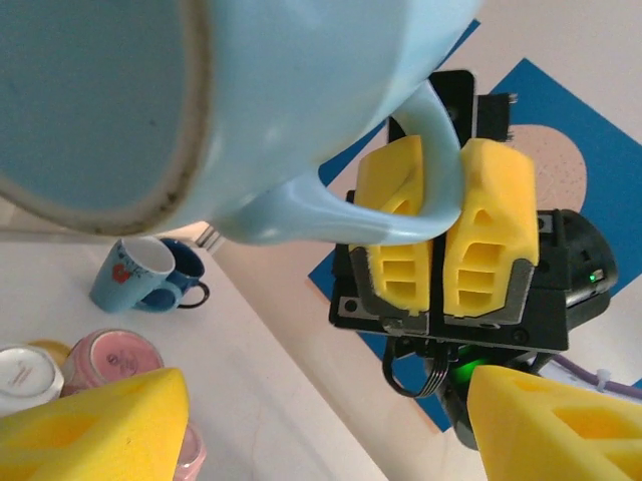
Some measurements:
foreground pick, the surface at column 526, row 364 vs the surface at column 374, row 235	The surface at column 374, row 235.
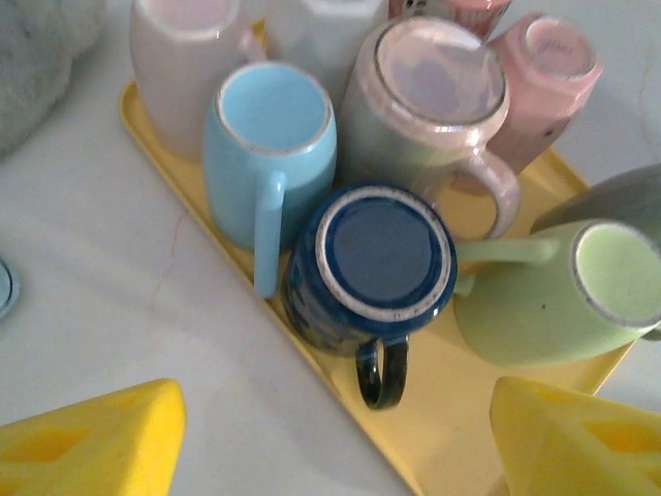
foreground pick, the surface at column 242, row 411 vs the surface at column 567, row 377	The surface at column 242, row 411.
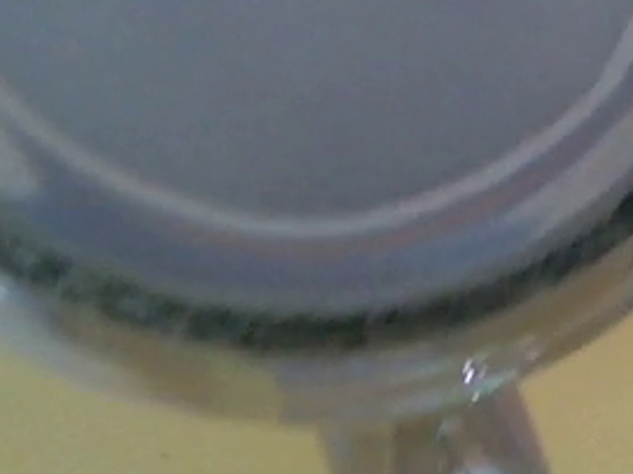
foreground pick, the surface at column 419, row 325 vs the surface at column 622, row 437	The surface at column 419, row 325.
